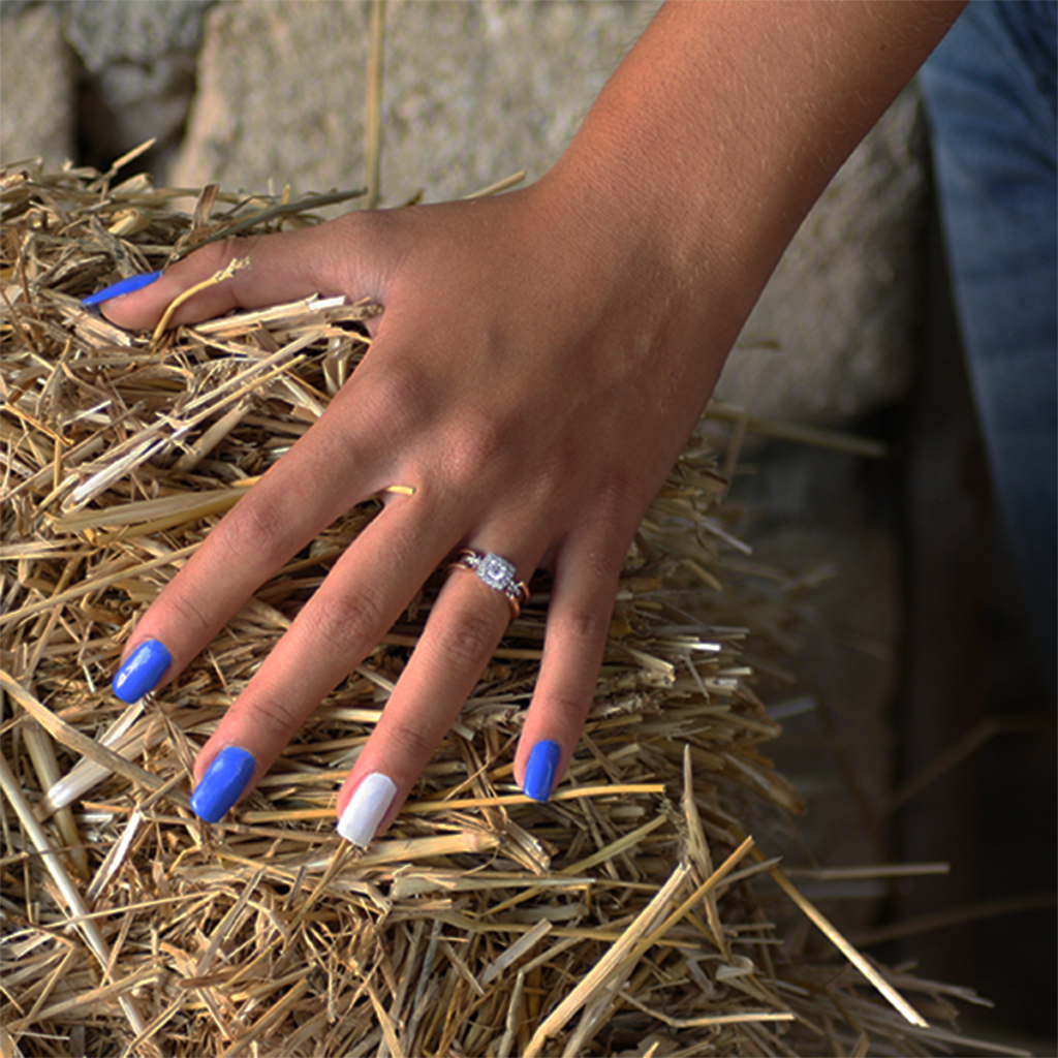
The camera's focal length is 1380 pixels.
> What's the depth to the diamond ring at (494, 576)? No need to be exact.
around 13 inches
